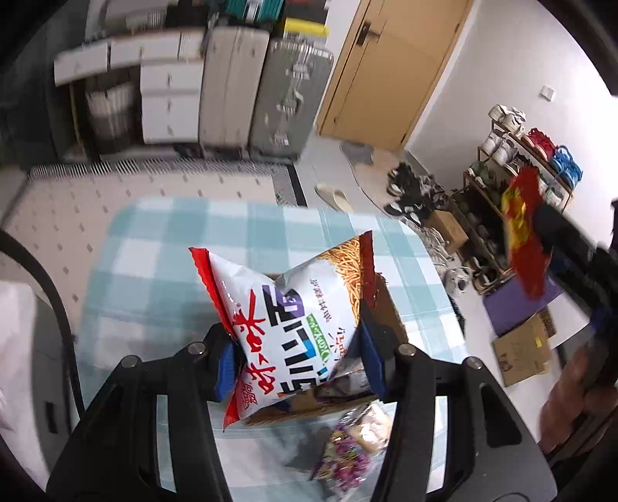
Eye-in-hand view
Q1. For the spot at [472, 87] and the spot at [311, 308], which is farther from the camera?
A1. The more distant is the spot at [472, 87].

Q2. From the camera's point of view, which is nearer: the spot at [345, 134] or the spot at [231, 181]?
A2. The spot at [231, 181] is closer.

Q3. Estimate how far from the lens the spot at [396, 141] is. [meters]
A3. Approximately 2.15 m.

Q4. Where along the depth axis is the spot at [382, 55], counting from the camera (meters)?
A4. The spot at [382, 55] sits about 1.42 m away.

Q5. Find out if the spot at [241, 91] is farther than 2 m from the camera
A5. No.

